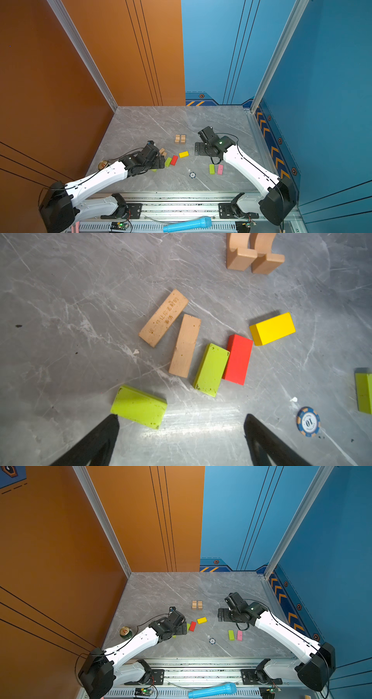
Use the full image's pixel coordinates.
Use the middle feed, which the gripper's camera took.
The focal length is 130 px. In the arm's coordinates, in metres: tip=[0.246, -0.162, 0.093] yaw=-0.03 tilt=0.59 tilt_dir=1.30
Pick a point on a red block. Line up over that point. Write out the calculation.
Red block: at (238, 359)
Going straight down, the gripper lands at: (169, 394)
Offset right in the image ~ 0.092 m
Offset up in the image ~ 0.044 m
Image right, in the arm's axes = (cos(yaw), sin(yaw)) = (cos(-0.03), sin(-0.03)) = (1.000, -0.030)
Image up, in the arm's axes = (-sin(yaw), cos(yaw)) = (0.030, 1.000)
Move = offset right * image right + offset up * image up = 0.092 * (1.000, -0.030) + 0.044 * (0.030, 1.000) = (0.093, 0.041) m
New position = tip + move = (0.246, -0.162) + (0.093, 0.041) = (0.339, -0.121) m
Distance to move = sqrt(0.093**2 + 0.041**2) = 0.102 m
Lined up already (within 0.02 m)? 0.102 >= 0.02, so no
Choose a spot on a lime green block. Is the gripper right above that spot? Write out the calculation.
Lime green block: at (211, 369)
Going straight down, the gripper lands at: (169, 394)
Offset right in the image ~ 0.053 m
Offset up in the image ~ 0.032 m
Image right, in the arm's axes = (cos(yaw), sin(yaw)) = (cos(-0.03), sin(-0.03)) = (1.000, -0.030)
Image up, in the arm's axes = (-sin(yaw), cos(yaw)) = (0.030, 1.000)
Move = offset right * image right + offset up * image up = 0.053 * (1.000, -0.030) + 0.032 * (0.030, 1.000) = (0.054, 0.030) m
New position = tip + move = (0.246, -0.162) + (0.054, 0.030) = (0.300, -0.132) m
Distance to move = sqrt(0.054**2 + 0.030**2) = 0.062 m
Lined up (within 0.02 m)? 0.062 >= 0.02, so no
